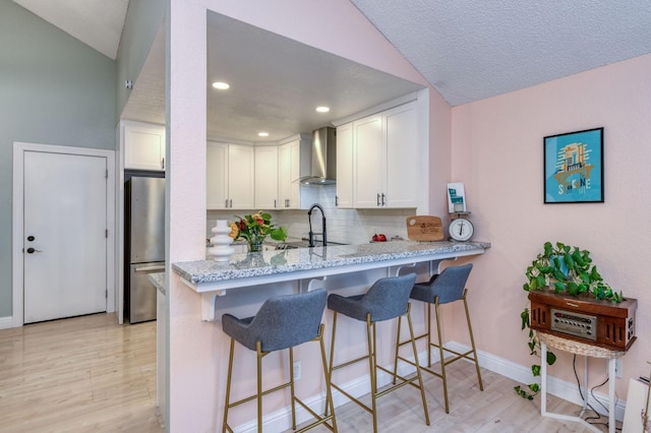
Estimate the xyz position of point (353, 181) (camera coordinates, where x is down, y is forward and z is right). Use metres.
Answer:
(-0.37, 3.54, 0.29)

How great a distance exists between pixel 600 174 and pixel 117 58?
16.3 ft

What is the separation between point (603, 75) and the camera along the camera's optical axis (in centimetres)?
216

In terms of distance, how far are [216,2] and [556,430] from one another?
307 cm

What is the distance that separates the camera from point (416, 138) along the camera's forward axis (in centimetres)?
286

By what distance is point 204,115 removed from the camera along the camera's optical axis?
1713 millimetres

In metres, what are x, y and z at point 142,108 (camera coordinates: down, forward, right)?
(-1.08, 3.38, -1.82)

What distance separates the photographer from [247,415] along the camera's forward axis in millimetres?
1893

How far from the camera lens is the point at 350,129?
357 centimetres

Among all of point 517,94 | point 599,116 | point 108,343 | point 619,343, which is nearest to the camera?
point 619,343

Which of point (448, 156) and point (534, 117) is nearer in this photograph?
point (534, 117)

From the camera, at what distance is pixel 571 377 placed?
2.33 m

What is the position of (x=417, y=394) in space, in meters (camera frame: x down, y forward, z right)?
(1.27, 2.41, 0.65)

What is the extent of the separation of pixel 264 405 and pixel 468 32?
104 inches

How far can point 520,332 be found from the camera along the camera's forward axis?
8.54ft

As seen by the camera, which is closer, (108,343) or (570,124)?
(570,124)

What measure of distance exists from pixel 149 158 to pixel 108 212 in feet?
3.18

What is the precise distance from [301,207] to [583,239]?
10.1 ft

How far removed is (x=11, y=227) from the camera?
3.72 metres

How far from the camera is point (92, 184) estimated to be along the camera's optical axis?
415 centimetres

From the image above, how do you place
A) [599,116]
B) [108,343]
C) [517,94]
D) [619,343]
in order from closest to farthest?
[619,343]
[599,116]
[517,94]
[108,343]

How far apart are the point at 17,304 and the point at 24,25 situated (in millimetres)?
3074
